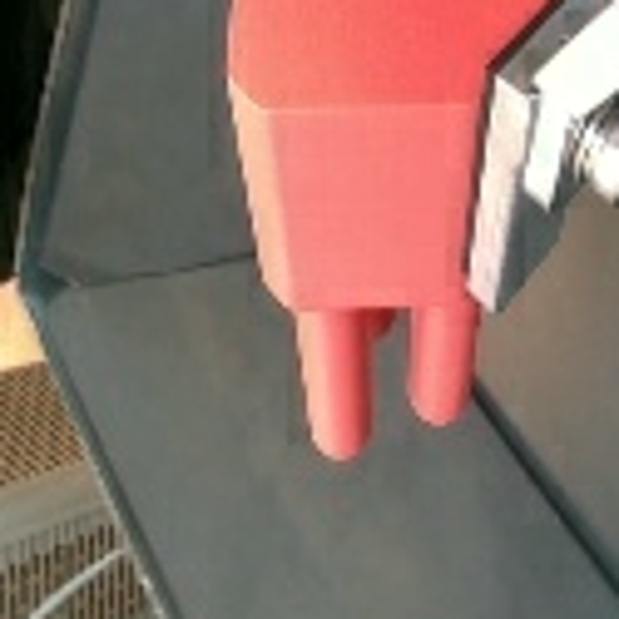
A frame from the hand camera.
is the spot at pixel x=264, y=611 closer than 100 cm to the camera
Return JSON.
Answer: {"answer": true}
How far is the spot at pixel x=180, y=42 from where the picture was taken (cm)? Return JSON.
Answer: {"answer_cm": 47.7}
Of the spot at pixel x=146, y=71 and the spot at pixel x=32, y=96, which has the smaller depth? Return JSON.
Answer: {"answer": "spot at pixel x=146, y=71"}
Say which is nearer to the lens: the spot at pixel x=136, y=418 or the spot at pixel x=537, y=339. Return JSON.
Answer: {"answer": "spot at pixel x=537, y=339"}
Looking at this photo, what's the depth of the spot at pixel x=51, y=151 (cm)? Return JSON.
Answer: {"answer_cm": 53.2}
